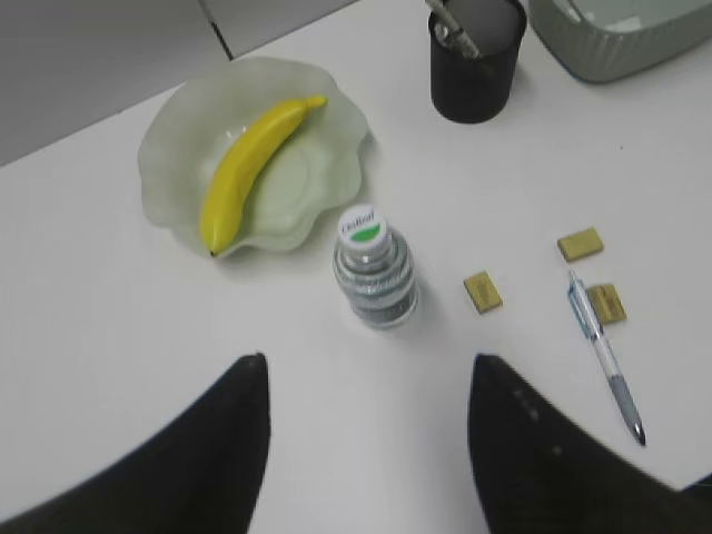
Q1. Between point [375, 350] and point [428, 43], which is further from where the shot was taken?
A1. point [428, 43]

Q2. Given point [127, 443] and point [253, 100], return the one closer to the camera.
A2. point [127, 443]

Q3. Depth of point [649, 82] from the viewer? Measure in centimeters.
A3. 52.9

